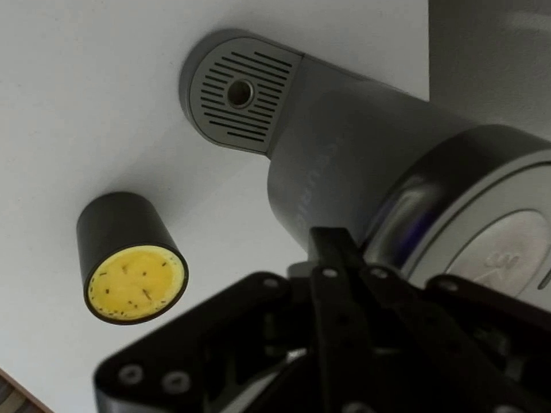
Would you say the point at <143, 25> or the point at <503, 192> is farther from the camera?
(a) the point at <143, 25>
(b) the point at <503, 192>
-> (a) the point at <143, 25>
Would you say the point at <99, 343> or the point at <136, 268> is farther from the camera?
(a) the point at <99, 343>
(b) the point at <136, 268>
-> (a) the point at <99, 343>
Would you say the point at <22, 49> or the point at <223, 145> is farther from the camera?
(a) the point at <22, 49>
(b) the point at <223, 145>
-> (b) the point at <223, 145>
